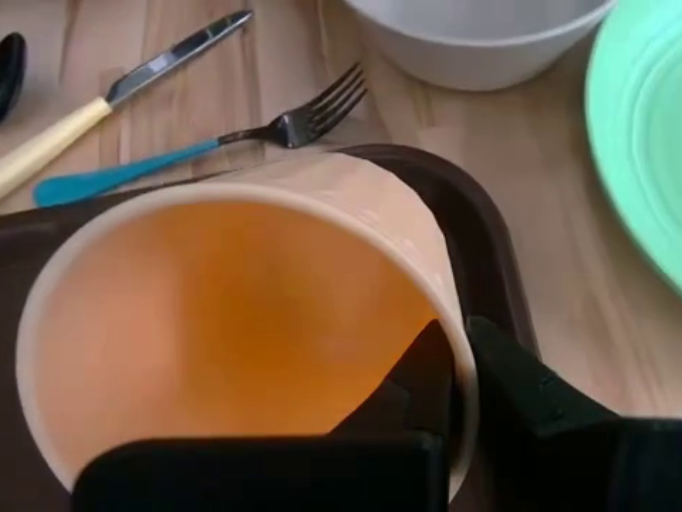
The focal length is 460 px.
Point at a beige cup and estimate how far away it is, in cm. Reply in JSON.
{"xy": [233, 305], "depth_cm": 14.1}
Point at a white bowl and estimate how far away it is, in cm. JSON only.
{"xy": [473, 44], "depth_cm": 19.9}
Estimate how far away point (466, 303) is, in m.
0.223
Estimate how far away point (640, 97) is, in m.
0.248
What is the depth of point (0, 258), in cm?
24.8
